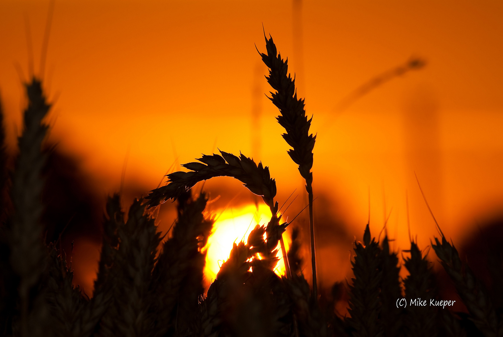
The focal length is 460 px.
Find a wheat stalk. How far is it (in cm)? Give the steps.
Position in the image: (293, 129)
Opposite edges: (271, 37), (317, 296)
Size in pixels = √((317 − 271)² + (296 − 37)²) = 263 px
Physical size ≈ 17.0 cm
Distance = focal length × physical size / size in pixels = 460 × 17.0 / 263 = 29.7 cm
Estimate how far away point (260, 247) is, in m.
0.268
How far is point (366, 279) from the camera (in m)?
0.316
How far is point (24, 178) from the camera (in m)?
0.193
